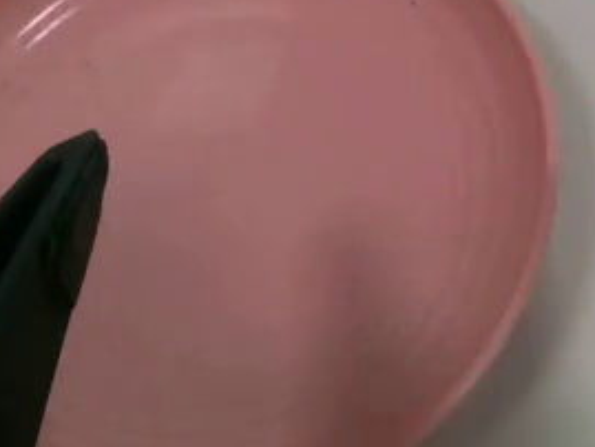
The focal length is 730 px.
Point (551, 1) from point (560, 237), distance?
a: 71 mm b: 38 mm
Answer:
a
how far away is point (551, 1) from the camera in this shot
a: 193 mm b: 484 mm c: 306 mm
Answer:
a
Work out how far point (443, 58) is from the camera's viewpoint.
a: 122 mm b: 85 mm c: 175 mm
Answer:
c
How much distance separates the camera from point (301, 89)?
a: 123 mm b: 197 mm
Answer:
b
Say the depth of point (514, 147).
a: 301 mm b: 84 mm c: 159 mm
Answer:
c
